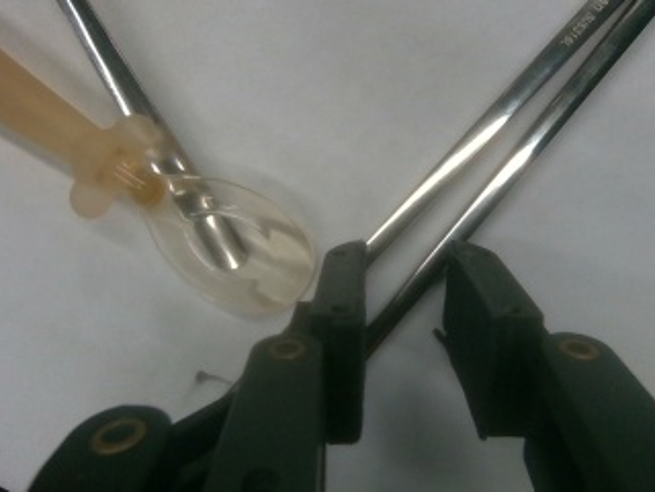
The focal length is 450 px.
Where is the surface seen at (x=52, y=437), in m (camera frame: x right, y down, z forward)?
(-0.069, 0.048, 0.118)

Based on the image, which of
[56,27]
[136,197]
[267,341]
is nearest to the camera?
[267,341]

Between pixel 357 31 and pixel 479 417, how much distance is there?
0.328 feet

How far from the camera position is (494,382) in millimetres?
69

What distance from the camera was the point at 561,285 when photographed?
0.11 m

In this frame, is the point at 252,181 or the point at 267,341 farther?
the point at 252,181

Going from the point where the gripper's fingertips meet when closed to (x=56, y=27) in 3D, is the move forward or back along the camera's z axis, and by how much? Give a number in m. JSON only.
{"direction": "forward", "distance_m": 0.018}

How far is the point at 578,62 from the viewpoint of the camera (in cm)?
11.1

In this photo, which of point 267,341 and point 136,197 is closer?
point 267,341

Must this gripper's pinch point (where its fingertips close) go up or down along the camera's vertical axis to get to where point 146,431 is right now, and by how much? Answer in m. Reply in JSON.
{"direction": "down", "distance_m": 0.017}

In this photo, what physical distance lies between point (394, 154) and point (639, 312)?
7.3 centimetres

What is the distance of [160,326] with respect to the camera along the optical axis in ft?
0.39

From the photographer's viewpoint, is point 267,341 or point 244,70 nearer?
point 267,341

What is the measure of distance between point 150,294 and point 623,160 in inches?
4.98

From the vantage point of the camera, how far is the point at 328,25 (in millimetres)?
121

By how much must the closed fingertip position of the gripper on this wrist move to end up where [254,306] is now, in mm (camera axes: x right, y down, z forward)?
(-37, 9, 4)

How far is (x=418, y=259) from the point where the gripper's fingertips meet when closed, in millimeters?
6

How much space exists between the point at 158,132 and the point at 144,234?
0.03 m

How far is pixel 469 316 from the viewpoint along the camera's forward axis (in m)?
0.08

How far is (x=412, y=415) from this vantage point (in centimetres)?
10.8

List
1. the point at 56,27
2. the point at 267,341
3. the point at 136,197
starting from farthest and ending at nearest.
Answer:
the point at 56,27 → the point at 136,197 → the point at 267,341

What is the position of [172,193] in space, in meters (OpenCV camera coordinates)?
(-0.036, -0.012, 0.108)

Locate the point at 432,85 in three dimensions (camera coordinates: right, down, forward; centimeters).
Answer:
(2.8, -4.3, 11.6)

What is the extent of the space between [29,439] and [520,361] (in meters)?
0.12

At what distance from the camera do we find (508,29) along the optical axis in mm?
115

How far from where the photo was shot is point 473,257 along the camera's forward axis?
0.09 metres

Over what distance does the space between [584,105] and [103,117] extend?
0.420 feet
